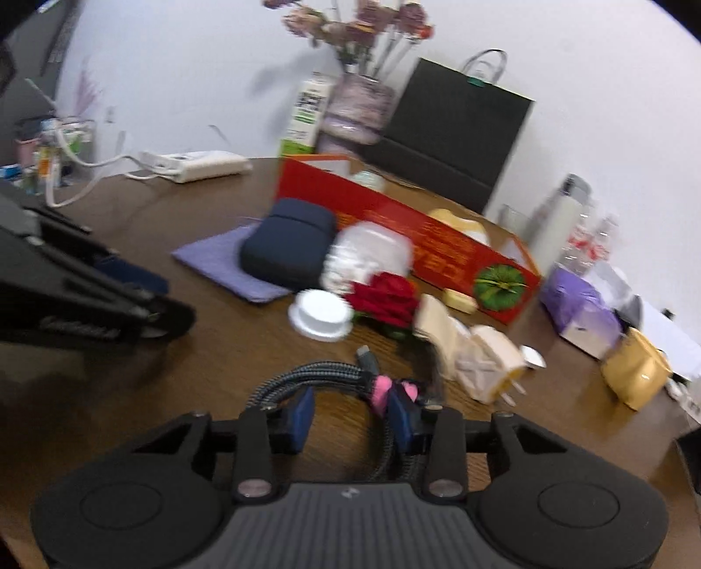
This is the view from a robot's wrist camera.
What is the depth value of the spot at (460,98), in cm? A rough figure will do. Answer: approx. 50 centimetres
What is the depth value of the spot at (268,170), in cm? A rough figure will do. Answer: approx. 56 centimetres
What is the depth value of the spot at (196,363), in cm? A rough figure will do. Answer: approx. 16 centimetres
